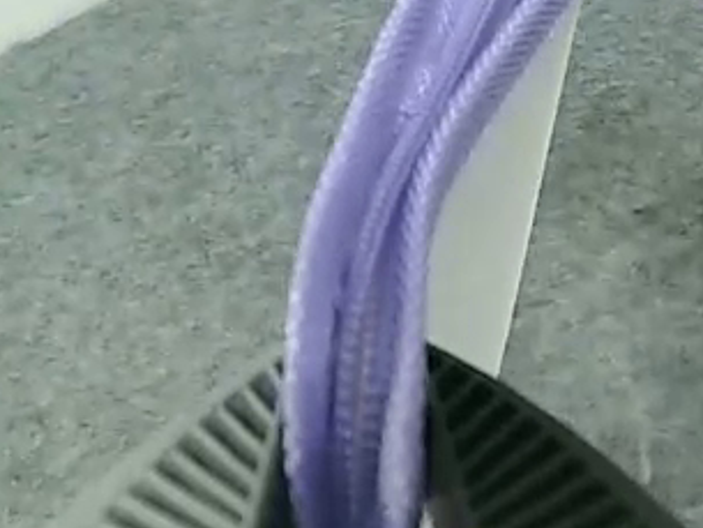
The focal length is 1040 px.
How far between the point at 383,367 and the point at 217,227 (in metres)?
0.304

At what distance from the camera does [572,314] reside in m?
0.370

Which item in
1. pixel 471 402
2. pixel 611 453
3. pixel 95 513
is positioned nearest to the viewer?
pixel 95 513

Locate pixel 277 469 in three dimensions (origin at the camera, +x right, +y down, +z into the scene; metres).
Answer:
(-0.008, 0.021, 0.111)

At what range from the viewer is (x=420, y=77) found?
0.140 metres

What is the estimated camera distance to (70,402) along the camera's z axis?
1.218 feet

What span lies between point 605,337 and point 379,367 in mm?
251

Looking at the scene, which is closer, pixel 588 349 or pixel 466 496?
pixel 466 496

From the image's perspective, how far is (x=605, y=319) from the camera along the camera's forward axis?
0.366 meters

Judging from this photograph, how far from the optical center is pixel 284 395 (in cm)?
12.0

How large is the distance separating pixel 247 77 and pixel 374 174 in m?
0.370

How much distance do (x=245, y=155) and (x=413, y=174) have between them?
32.5cm

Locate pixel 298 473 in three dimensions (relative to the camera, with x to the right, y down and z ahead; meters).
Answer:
(-0.006, 0.023, 0.115)

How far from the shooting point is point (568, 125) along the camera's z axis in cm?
44.0

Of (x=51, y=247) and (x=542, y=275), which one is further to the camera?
(x=51, y=247)

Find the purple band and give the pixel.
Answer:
(383, 215)

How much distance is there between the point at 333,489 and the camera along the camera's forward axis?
0.399 ft

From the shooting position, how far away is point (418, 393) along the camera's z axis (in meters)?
0.123
